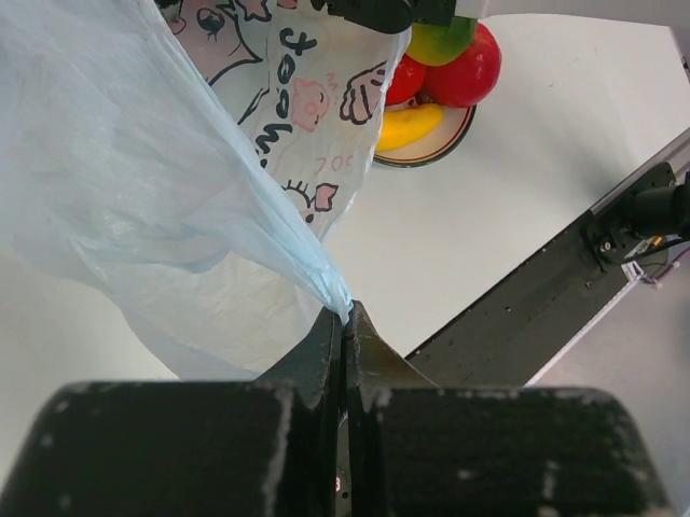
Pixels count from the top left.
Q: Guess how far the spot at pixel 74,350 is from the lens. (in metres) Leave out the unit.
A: 0.325
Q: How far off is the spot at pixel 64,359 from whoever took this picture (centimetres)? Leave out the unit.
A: 32.2
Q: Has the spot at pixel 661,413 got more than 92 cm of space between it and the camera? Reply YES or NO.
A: NO
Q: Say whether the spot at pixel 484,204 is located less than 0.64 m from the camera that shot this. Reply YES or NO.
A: YES
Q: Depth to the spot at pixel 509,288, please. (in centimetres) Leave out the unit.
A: 49.0
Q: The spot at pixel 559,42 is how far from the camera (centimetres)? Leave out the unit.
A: 53.3
